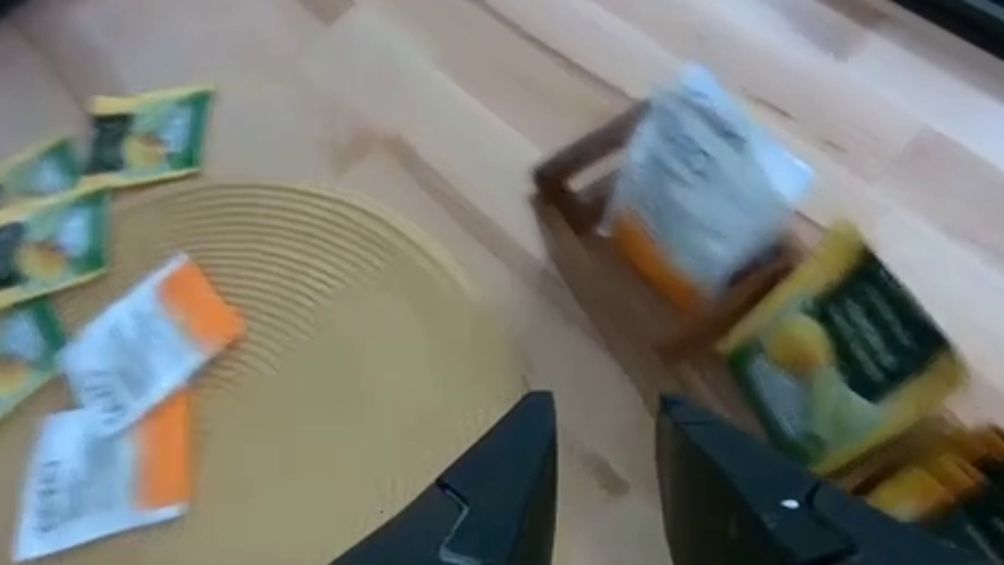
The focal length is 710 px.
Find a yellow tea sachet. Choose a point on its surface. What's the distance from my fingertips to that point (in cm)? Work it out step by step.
Where the fingertips would meet: at (619, 429), depth ≈ 10.9 cm
Yellow tea sachet: at (847, 366), depth ≈ 24.2 cm
Ahead = object depth - fingertip depth = 24.2 - 10.9 = 13.3 cm
Right of the fingertips ≈ 9.1 cm
Down from the fingertips ≈ 0.1 cm
Distance = sqrt(ahead^2 + right^2 + down^2) = sqrt(13.3^2 + 9.1^2 + 0.1^2) = 16.1 cm
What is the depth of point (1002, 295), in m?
0.294
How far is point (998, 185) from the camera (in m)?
0.313
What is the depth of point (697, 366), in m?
0.296
